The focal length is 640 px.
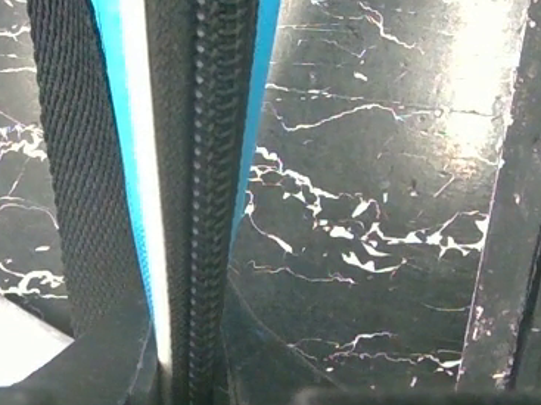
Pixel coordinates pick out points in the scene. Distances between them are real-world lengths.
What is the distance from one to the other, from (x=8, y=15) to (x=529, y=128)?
1.126 ft

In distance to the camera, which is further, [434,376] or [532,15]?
[434,376]

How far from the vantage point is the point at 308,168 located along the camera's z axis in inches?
16.36

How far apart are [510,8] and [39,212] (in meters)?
0.329

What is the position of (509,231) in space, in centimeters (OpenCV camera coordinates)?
(14.8, 1.8, 41.9)

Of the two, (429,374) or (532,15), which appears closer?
(532,15)

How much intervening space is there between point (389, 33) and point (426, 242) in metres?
0.132

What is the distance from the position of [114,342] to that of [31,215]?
0.372 meters

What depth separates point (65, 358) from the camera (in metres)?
0.086

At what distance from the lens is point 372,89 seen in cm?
40.6

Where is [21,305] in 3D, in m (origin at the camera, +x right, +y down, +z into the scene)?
(-0.180, 0.075, 0.445)

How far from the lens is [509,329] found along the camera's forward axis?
428 millimetres

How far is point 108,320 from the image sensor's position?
0.339 ft

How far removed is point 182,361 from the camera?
89mm

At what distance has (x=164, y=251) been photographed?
0.265 feet

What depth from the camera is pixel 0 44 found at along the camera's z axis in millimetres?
418

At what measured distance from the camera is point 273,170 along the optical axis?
0.418m

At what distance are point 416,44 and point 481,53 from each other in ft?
0.125

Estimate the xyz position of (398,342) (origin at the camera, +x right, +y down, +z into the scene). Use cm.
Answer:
(8.2, 9.1, 42.8)

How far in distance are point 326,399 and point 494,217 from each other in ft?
1.336
